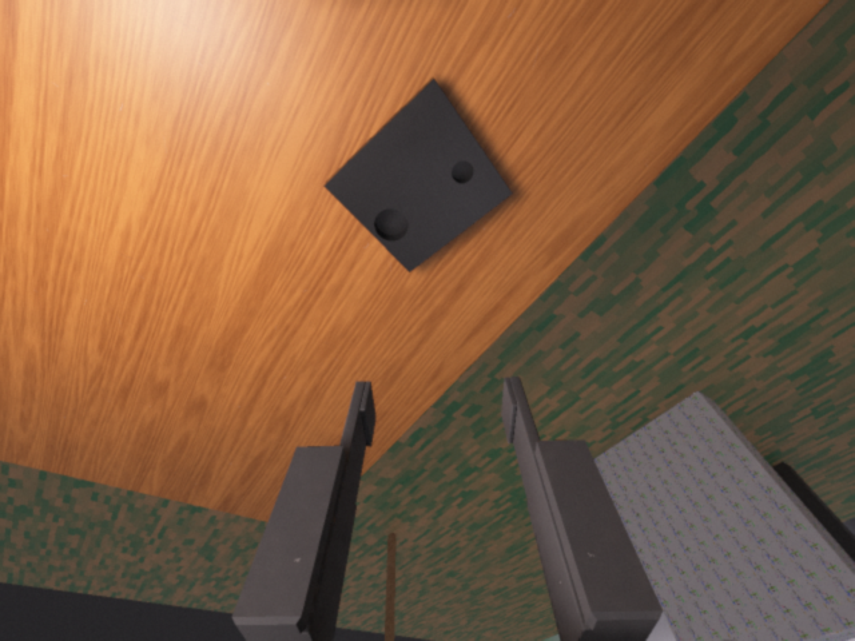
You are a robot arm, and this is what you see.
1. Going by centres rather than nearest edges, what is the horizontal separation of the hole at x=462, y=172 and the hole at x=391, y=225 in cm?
9 centimeters
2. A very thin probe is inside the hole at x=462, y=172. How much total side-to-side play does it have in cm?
2 centimeters
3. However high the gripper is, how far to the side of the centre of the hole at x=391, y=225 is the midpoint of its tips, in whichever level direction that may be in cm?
5 centimeters
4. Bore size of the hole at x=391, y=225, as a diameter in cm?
4 centimeters
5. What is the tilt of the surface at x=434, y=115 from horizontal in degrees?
0°
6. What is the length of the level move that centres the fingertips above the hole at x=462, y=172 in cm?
5 centimeters
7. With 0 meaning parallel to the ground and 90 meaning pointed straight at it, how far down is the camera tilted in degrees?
53°
